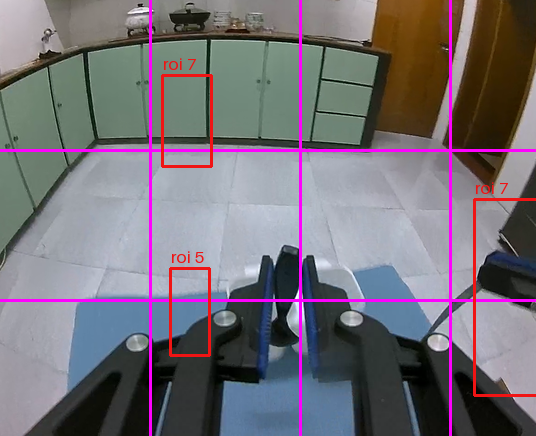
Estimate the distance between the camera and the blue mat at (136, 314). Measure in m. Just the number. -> 0.39
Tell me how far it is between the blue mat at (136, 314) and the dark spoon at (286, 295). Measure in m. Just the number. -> 0.37
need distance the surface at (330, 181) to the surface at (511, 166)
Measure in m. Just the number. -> 1.46
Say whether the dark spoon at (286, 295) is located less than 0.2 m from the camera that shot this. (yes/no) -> yes
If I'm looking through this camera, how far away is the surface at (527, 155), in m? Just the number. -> 1.33
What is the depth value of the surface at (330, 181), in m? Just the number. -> 1.68
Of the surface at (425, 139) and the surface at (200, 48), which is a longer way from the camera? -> surface at (425, 139)
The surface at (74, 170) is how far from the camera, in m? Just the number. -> 1.61
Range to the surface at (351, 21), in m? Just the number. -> 1.82
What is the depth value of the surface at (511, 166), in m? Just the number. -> 1.51
